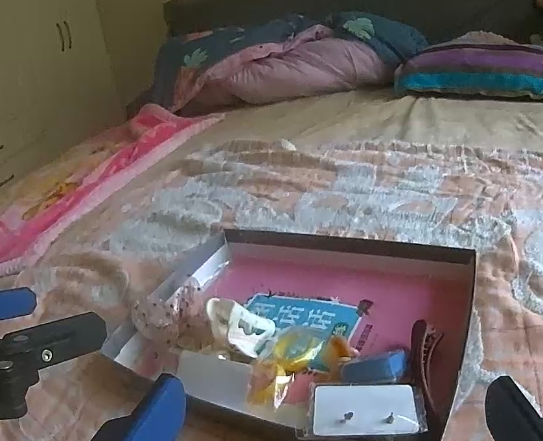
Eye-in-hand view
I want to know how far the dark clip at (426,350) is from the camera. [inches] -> 10.5 in or so.
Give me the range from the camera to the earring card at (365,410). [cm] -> Its depth is about 21.5 cm.
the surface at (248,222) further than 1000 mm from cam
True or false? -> False
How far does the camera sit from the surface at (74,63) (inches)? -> That's 96.9 in.
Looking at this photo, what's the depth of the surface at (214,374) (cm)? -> That's 28.7 cm.
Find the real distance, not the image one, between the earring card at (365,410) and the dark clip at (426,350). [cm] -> It comes to 8.2 cm.
